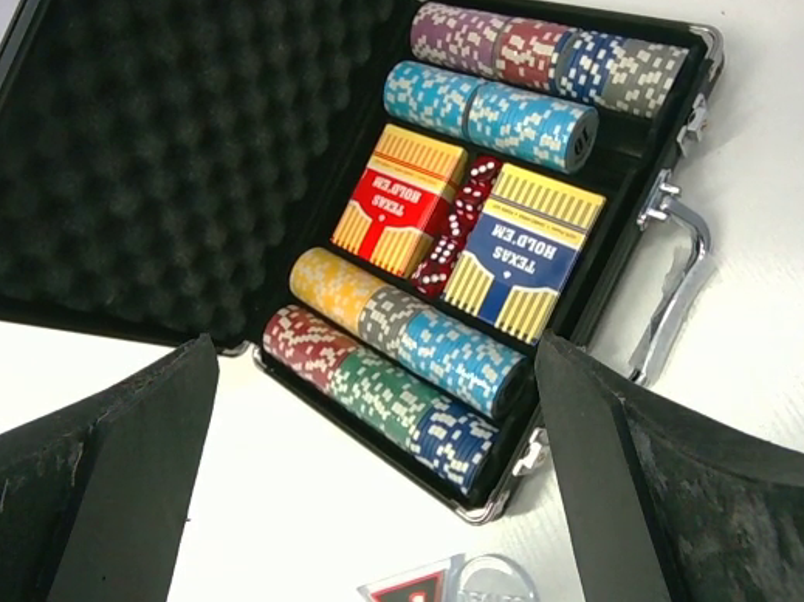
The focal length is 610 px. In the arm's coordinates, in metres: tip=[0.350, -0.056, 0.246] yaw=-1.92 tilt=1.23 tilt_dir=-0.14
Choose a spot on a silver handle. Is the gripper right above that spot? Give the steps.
Silver handle: at (663, 206)
Spot straight below the gripper: (603, 409)
Gap right in the picture ≈ 0.049 m
Gap up in the picture ≈ 0.099 m
Picture right, in the arm's axes = (cos(yaw), sin(yaw)) = (cos(-1.92), sin(-1.92)) = (-0.342, -0.940)
Picture up, in the arm's axes = (-sin(yaw), cos(yaw)) = (0.940, -0.342)
Move = gap right * picture right + gap up * picture up = 0.049 * (-0.342, -0.940) + 0.099 * (0.940, -0.342) = (0.076, -0.080) m
New position = tip + move = (0.350, -0.056) + (0.076, -0.080) = (0.426, -0.136) m
Distance to move = sqrt(0.076^2 + (-0.080)^2) = 0.110 m
Lined up (within 0.02 m)? 0.110 >= 0.02, so no
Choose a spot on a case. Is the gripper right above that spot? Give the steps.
Case: at (174, 124)
Spot straight below the gripper: (603, 409)
Gap right in the picture ≈ -0.182 m
Gap up in the picture ≈ 0.156 m
Picture right, in the arm's axes = (cos(yaw), sin(yaw)) = (cos(-1.92), sin(-1.92)) = (-0.342, -0.940)
Picture up, in the arm's axes = (-sin(yaw), cos(yaw)) = (0.940, -0.342)
Move = gap right * picture right + gap up * picture up = -0.182 * (-0.342, -0.940) + 0.156 * (0.940, -0.342) = (0.209, 0.118) m
New position = tip + move = (0.350, -0.056) + (0.209, 0.118) = (0.559, 0.062) m
Distance to move = sqrt(0.209^2 + 0.118^2) = 0.240 m
Lined up (within 0.02 m)? 0.240 >= 0.02, so no
